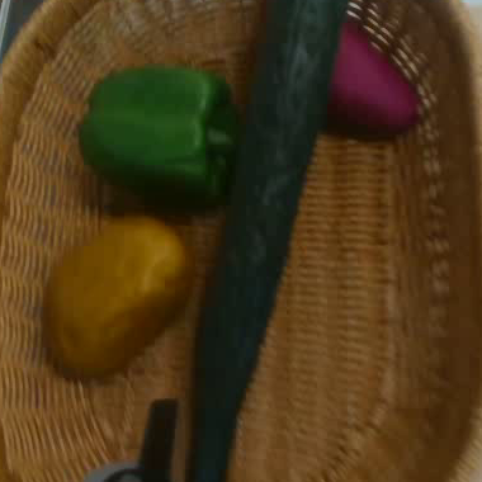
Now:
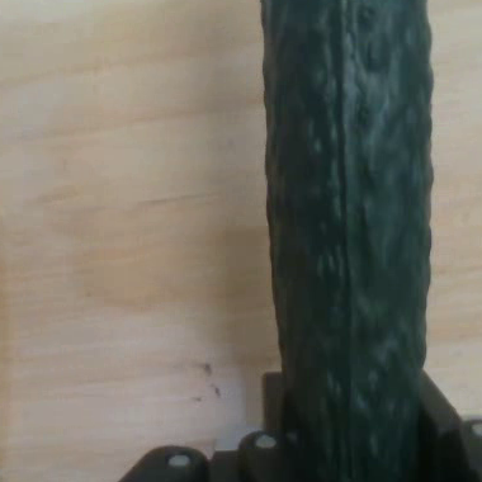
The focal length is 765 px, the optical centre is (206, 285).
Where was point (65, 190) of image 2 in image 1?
out of view
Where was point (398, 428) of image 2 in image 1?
out of view
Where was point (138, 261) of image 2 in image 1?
out of view
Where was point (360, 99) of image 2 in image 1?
out of view
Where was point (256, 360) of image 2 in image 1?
out of view
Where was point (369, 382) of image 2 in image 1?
out of view
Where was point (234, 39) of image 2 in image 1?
out of view
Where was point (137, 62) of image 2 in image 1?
out of view
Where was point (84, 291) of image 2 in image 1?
out of view
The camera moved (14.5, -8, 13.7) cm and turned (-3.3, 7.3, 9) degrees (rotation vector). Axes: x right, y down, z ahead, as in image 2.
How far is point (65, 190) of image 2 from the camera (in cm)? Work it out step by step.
In image 1: out of view, so can't triangulate
Estimated depth: about 28.5 cm
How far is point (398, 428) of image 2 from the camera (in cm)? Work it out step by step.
In image 1: out of view, so can't triangulate
Estimated depth: about 15.1 cm
